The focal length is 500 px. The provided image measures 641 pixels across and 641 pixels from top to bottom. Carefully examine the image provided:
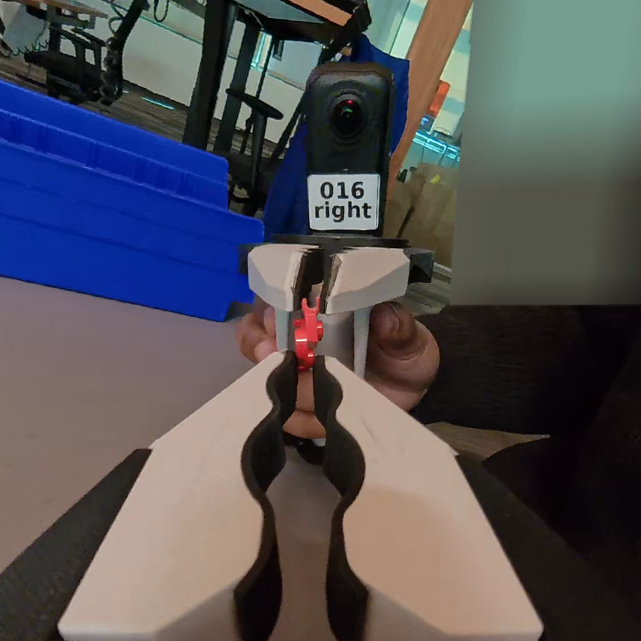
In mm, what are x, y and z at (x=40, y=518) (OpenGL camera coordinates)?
(-131, -93, -218)

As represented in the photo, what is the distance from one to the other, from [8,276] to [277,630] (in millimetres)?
337

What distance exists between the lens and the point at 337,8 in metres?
1.532

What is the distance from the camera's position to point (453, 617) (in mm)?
61

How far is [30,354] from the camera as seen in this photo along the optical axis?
0.323 metres

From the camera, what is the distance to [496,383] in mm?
362

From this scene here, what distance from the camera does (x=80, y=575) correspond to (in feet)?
0.214

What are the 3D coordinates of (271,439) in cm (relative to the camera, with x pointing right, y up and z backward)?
(-1.0, -2.5, -9.8)

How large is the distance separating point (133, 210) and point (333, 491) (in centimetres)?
25.4

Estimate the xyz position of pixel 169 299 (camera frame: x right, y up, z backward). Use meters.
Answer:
(-0.131, 0.014, -0.439)

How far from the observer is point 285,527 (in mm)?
269

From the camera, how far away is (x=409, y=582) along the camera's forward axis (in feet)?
0.215

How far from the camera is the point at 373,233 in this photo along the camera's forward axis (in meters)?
0.300

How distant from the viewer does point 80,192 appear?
37.3 cm
